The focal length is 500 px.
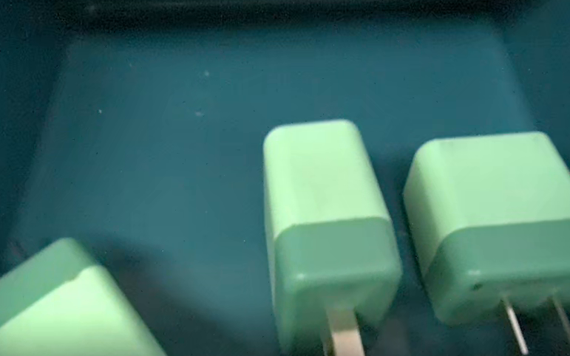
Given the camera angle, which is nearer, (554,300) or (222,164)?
(554,300)

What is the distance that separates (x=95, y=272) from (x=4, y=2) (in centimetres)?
9.0

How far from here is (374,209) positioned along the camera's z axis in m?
0.124

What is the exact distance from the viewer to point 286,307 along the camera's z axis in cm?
12.0

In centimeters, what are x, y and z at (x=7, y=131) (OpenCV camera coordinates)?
(-8.7, -1.3, 15.3)

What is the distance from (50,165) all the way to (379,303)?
11.6 cm

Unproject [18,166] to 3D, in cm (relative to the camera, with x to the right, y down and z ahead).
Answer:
(-8.6, -0.3, 15.6)

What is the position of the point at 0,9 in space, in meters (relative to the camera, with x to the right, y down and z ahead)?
(-0.088, -0.047, 0.156)

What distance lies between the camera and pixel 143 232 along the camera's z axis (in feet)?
0.499

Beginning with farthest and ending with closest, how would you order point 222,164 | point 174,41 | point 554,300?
point 174,41
point 222,164
point 554,300

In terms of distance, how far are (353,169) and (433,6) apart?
10.7cm

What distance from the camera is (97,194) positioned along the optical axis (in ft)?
0.522

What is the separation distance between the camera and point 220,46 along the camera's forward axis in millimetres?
197

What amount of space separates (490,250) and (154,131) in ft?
0.363

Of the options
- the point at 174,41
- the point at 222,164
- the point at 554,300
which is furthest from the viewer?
the point at 174,41

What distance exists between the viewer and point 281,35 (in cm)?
20.0

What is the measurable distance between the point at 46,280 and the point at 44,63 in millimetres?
88

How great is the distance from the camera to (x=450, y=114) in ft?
0.599

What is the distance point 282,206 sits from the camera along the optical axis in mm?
124

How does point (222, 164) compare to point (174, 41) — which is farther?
point (174, 41)

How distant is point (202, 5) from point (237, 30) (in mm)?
18

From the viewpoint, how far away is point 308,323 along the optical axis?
123 millimetres
